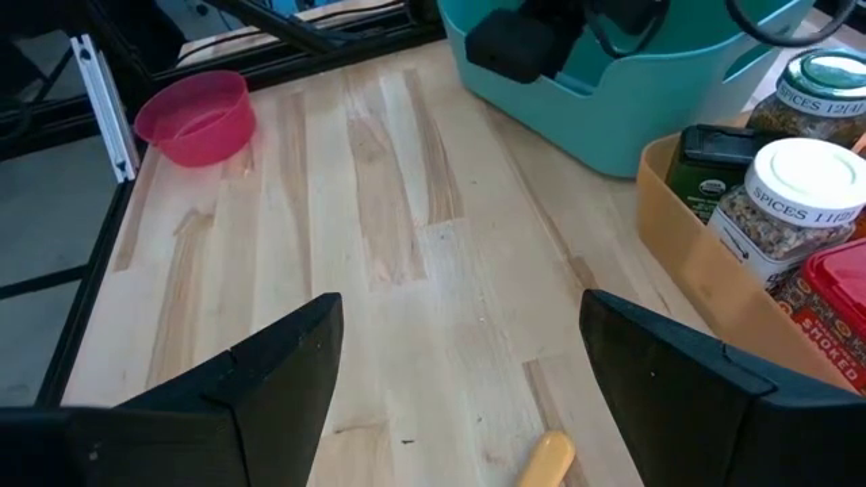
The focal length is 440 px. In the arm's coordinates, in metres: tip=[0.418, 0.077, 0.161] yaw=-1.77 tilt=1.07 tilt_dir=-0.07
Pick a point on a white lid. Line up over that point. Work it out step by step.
White lid: at (807, 173)
Going straight down, the gripper lands at: (522, 471)
Error right in the image ≈ 0.143 m
Error up in the image ≈ 0.090 m
Image right, in the arm's axes = (cos(yaw), sin(yaw)) = (cos(-1.77), sin(-1.77)) = (-0.198, -0.980)
Image up, in the arm's axes = (-sin(yaw), cos(yaw)) = (0.980, -0.198)
Move = error right · image right + error up · image up = 0.143 · (-0.198, -0.980) + 0.090 · (0.980, -0.198) = (0.060, -0.158) m
Target = tip + move = (0.418, 0.077) + (0.060, -0.158) = (0.478, -0.081) m
Distance to move = √(0.060² + (-0.158)²) = 0.169 m
Already lined up (within 0.02 m)? 0.169 ≥ 0.02, so no
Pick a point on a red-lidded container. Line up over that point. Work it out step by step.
Red-lidded container: at (822, 296)
Going straight down, the gripper lands at: (522, 471)
Error right in the image ≈ 0.141 m
Error up in the image ≈ 0.049 m
Image right, in the arm's axes = (cos(yaw), sin(yaw)) = (cos(-1.77), sin(-1.77)) = (-0.198, -0.980)
Image up, in the arm's axes = (-sin(yaw), cos(yaw)) = (0.980, -0.198)
Move = error right · image right + error up · image up = 0.141 · (-0.198, -0.980) + 0.049 · (0.980, -0.198) = (0.020, -0.148) m
Target = tip + move = (0.418, 0.077) + (0.020, -0.148) = (0.438, -0.071) m
Distance to move = √(0.020² + (-0.148)²) = 0.149 m
Already lined up (within 0.02 m)? 0.149 ≥ 0.02, so no
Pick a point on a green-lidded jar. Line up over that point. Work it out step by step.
Green-lidded jar: at (813, 108)
Going straight down, the gripper lands at: (522, 471)
Error right in the image ≈ 0.176 m
Error up in the image ≈ 0.145 m
Image right, in the arm's axes = (cos(yaw), sin(yaw)) = (cos(-1.77), sin(-1.77)) = (-0.198, -0.980)
Image up, in the arm's axes = (-sin(yaw), cos(yaw)) = (0.980, -0.198)
Move = error right · image right + error up · image up = 0.176 · (-0.198, -0.980) + 0.145 · (0.980, -0.198) = (0.107, -0.201) m
Target = tip + move = (0.418, 0.077) + (0.107, -0.201) = (0.525, -0.124) m
Distance to move = √(0.107² + (-0.201)²) = 0.228 m
Already lined up (within 0.02 m)? 0.228 ≥ 0.02, so no
